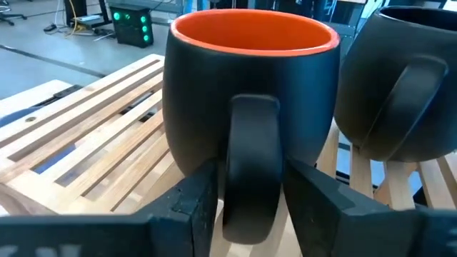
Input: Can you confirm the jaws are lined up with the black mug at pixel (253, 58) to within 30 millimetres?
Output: No.
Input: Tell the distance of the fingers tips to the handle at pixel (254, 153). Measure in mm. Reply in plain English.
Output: Approximately 28 millimetres.
